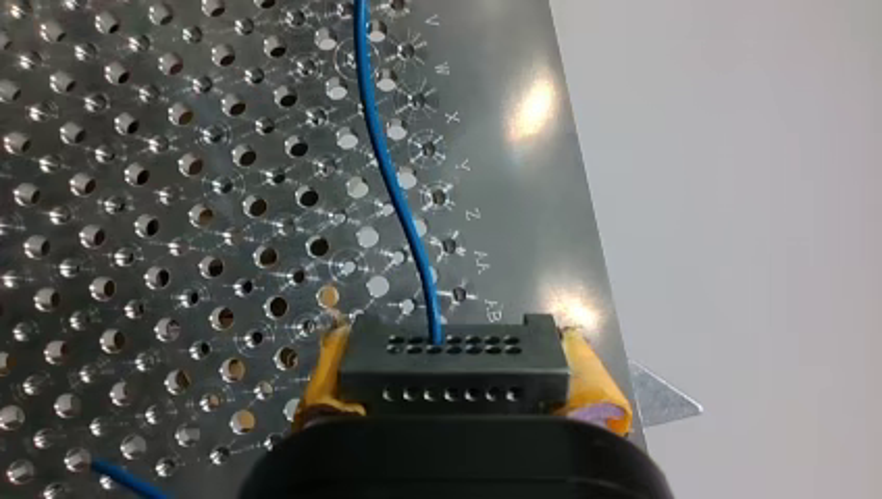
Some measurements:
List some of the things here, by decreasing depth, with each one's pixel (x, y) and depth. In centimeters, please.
1. gray triangular metal piece: [660, 402]; 26.9 cm
2. perforated metal board: [192, 194]; 24.0 cm

